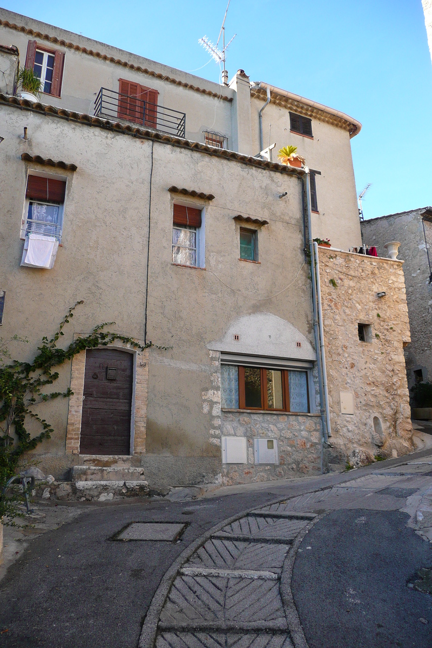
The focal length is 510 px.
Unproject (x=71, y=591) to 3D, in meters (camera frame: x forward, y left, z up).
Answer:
(4.42, 1.24, -2.30)

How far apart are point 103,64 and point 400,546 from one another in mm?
14532

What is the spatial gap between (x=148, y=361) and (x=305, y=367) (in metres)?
3.85

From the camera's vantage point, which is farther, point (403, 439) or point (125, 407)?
point (403, 439)

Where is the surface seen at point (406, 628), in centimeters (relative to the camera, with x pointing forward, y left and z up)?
(375, -139, -222)

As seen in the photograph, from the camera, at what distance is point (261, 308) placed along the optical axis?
11.5 m

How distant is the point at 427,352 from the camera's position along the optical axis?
1800 cm

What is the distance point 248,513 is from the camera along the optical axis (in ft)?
21.6

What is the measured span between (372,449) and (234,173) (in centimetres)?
712

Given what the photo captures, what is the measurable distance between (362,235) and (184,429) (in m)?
13.7

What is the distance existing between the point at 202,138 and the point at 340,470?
1038cm

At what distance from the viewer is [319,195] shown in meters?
16.8

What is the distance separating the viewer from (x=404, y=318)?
13258 millimetres

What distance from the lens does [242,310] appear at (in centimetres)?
1121

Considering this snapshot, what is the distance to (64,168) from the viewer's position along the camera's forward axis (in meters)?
10.2

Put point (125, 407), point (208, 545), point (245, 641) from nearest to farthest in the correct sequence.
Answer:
point (245, 641)
point (208, 545)
point (125, 407)

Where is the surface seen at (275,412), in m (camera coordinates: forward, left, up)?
(10.92, -1.26, -1.88)

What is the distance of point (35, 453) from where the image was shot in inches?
339

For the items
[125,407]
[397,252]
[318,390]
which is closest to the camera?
[125,407]

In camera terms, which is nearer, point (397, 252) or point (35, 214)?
point (35, 214)

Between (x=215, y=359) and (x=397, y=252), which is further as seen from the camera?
(x=397, y=252)

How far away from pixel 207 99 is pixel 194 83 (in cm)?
61

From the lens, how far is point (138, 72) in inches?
597
